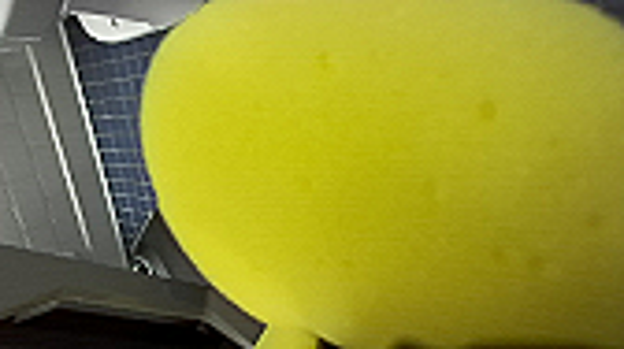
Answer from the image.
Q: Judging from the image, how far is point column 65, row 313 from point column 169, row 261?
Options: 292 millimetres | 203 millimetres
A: 292 millimetres
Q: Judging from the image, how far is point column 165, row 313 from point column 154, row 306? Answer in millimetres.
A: 12 millimetres
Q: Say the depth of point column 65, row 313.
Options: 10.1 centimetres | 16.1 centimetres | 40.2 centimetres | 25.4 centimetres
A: 25.4 centimetres
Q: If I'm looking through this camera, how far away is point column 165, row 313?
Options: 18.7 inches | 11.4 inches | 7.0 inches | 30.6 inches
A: 11.4 inches
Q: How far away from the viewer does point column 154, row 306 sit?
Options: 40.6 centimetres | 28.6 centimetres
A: 28.6 centimetres
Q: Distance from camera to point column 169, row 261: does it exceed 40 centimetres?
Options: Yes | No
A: Yes
